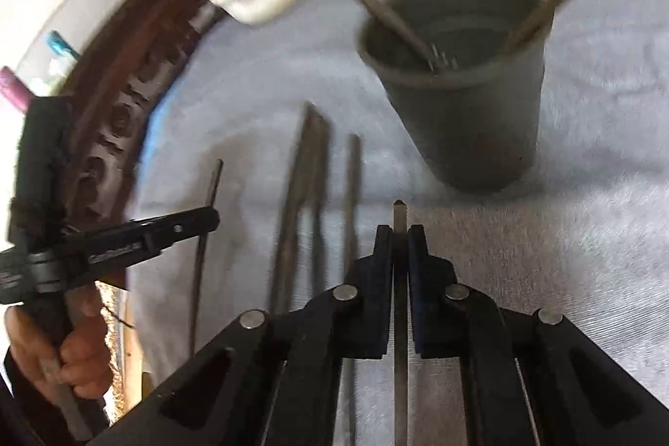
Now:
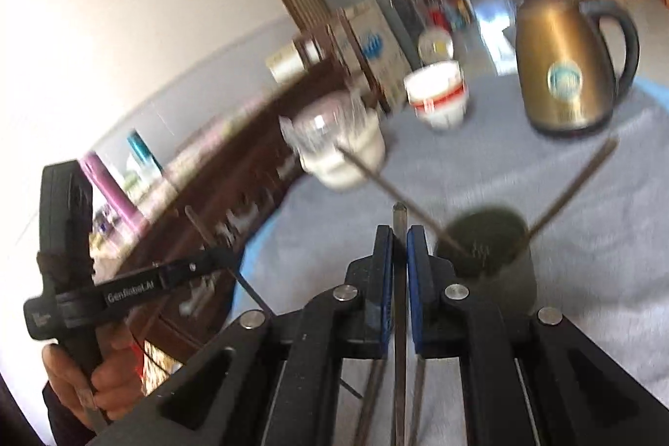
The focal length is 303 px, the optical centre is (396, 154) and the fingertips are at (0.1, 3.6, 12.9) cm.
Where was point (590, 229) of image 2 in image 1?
[603, 61]
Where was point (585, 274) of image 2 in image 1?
[606, 121]
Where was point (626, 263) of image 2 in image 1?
[660, 117]
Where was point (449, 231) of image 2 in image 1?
[391, 2]
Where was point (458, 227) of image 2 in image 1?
out of view
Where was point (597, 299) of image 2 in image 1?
[628, 160]
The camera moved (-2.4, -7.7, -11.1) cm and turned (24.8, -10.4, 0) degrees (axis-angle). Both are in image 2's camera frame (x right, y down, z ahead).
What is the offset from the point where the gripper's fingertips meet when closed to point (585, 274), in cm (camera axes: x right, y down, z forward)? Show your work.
Match in image 1: (606, 121)
Lens distortion: too large to triangulate
Depth ≈ 24.0 cm
Right of the camera ≈ 18.8 cm
Down from the camera ≈ 11.9 cm
Offset = (right, down, depth) - fingertips = (18.8, 11.9, 24.0) - (0.1, 3.6, 12.9) = (18.7, 8.3, 11.1) cm
Would the fingertips close on that exact spot? no
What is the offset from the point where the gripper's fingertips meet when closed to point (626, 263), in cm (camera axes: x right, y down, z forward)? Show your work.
Match in image 1: (660, 117)
Lens distortion: large, but it has little effect on this depth
Without the rotation = (660, 117) rotated by (-24.8, 10.4, 0) degrees = (793, 259)
Parallax in x = 793 - 626 = 167 px
Pixels from centre = 793 - 396 = 397 px
Depth = (focal length * move right - pixels from centre * move ahead) / parallax = (303 * (-2.4) - 397 * (-11.1)) / 167 = (-727.2 - (-4406.7)) / 167 = 3679.5 / 167 = 22.0 cm
Right of the camera ≈ 22.8 cm
Down from the camera ≈ 10.8 cm
Offset = (right, down, depth) - fingertips = (22.8, 10.8, 22.0) - (0.1, 3.6, 12.9) = (22.7, 7.2, 9.1) cm
Would the fingertips close on that exact spot? no
